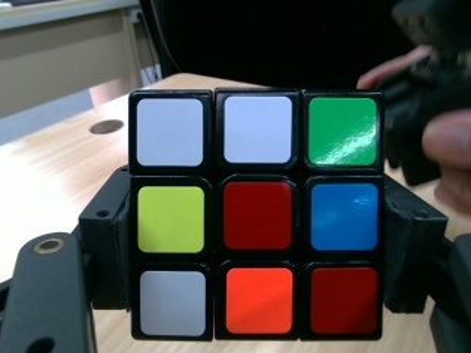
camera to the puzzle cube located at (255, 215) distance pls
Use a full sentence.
From where the picture was taken, the puzzle cube located at (255, 215) is about 77 mm away.

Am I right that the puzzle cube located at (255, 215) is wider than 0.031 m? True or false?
True

